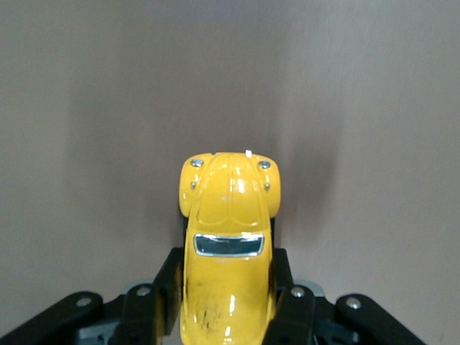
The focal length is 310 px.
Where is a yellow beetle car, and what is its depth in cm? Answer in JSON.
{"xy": [230, 191], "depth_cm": 13.6}
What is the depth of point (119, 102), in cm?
15.4
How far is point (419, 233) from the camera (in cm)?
15.3
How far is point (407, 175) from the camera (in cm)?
15.1
